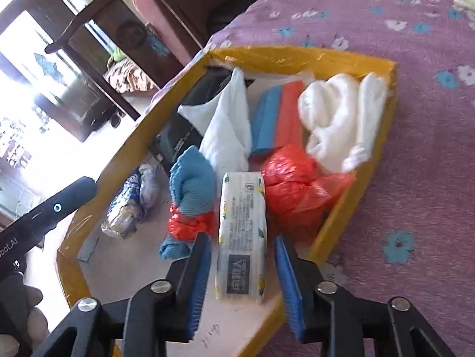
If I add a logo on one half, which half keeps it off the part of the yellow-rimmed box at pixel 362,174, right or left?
left
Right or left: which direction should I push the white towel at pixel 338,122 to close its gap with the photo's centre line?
left
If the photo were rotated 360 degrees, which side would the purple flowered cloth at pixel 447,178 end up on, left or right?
right
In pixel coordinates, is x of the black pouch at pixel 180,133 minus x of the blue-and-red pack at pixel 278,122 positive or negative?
negative
